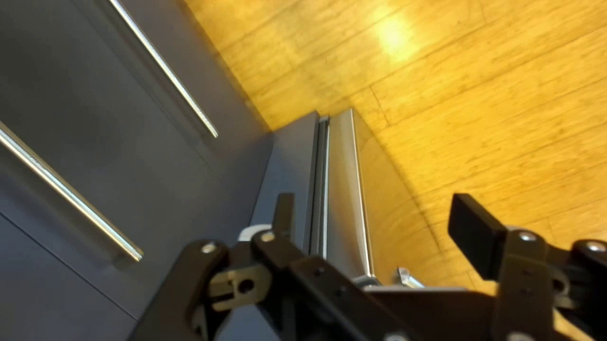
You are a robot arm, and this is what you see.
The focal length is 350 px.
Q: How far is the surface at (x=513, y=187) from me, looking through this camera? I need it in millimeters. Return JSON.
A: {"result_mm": 1084}
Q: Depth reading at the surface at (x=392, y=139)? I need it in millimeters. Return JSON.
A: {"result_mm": 1029}
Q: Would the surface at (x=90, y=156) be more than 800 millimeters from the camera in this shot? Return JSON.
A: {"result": false}
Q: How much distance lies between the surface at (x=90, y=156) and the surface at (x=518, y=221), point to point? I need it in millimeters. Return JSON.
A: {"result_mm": 1219}
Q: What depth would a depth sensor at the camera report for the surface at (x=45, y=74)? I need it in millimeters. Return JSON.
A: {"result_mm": 420}
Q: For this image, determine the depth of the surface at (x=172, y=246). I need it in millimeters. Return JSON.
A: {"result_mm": 501}
